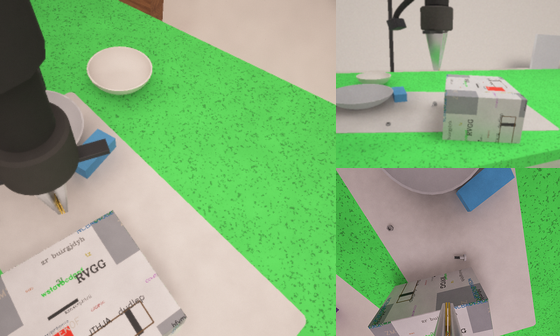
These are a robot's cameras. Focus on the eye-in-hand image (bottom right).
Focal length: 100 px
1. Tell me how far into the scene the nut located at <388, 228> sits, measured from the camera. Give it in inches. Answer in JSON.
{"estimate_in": 7.5}
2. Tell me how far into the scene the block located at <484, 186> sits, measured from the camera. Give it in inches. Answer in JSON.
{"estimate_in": 6.1}
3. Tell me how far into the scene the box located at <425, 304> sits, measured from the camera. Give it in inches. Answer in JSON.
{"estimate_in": 6.3}
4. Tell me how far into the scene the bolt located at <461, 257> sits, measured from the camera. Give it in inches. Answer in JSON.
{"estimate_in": 8.2}
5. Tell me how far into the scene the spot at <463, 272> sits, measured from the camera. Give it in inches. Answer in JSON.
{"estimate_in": 8.5}
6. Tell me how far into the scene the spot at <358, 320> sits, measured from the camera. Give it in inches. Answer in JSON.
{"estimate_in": 53.9}
